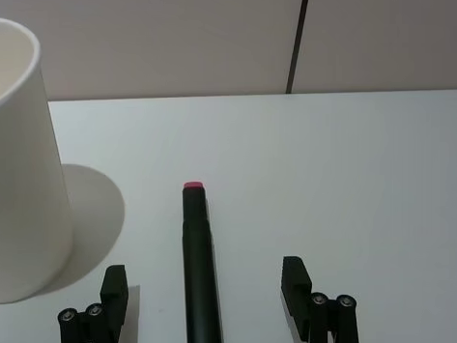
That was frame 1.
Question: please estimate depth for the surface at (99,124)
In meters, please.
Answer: Somewhere near 0.278 m.

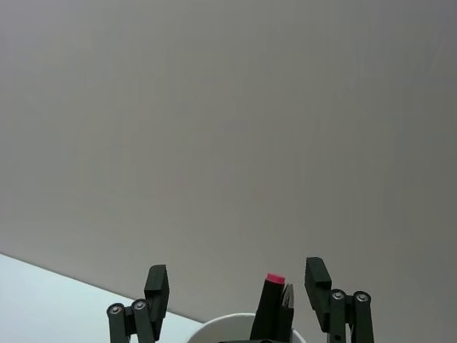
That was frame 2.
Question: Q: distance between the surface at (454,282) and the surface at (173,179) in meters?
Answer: Looks like 0.277 m.

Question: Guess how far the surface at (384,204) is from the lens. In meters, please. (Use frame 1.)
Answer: The camera is 0.244 m from the surface at (384,204).

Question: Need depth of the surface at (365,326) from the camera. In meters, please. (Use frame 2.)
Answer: Roughly 0.128 m.

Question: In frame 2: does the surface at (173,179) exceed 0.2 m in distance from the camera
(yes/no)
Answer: Yes

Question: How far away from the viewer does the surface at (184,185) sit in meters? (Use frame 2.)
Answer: Roughly 0.370 m.

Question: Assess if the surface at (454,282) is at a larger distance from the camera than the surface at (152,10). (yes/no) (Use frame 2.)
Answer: No

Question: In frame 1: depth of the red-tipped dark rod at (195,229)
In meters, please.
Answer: Somewhere near 0.201 m.

